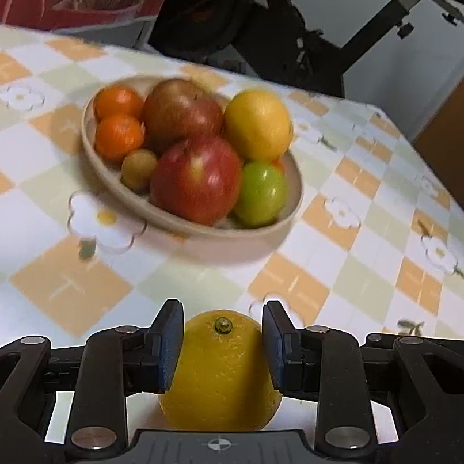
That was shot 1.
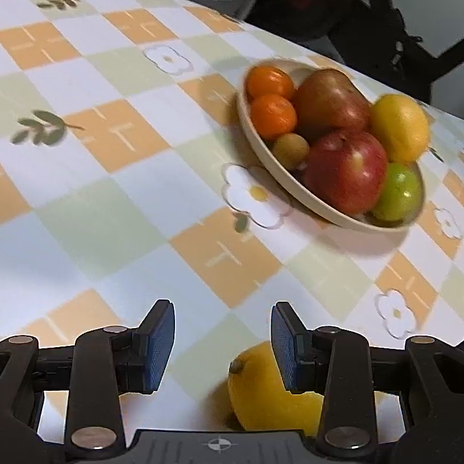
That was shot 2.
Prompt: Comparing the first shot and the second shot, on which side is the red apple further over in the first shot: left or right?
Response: left

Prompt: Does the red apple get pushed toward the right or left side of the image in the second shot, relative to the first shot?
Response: right

